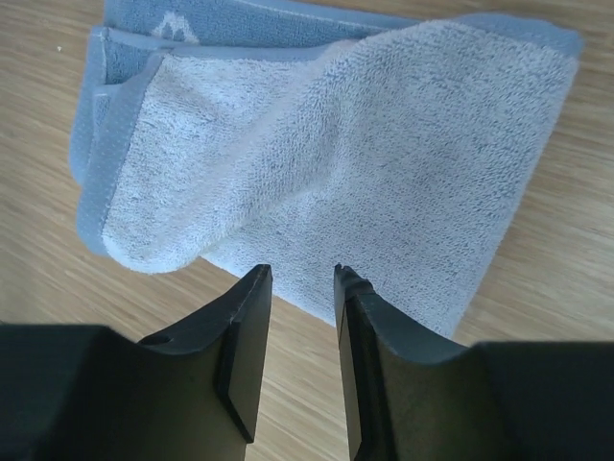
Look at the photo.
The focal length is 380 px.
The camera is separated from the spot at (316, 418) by 24.1 cm.
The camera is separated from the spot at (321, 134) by 16.5 cm.
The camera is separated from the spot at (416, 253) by 17.4 cm.
